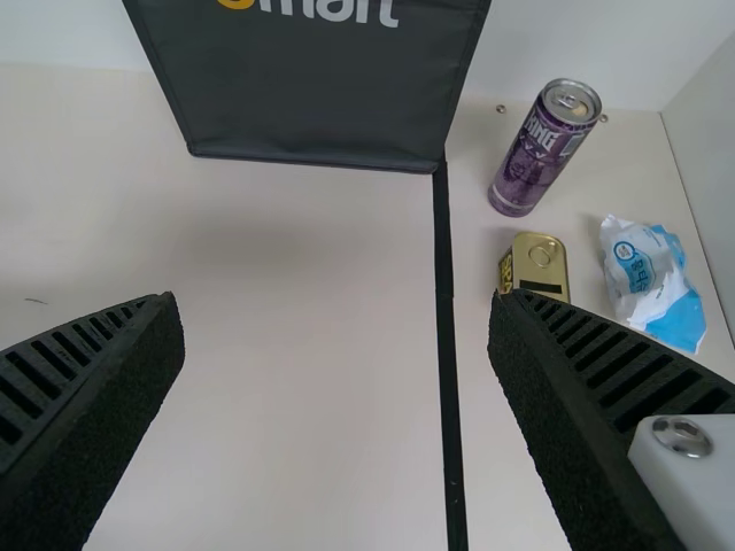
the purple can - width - 54 millimeters.
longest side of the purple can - 155 millimeters.
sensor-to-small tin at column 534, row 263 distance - 448 millimeters.
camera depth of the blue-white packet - 422 millimeters.
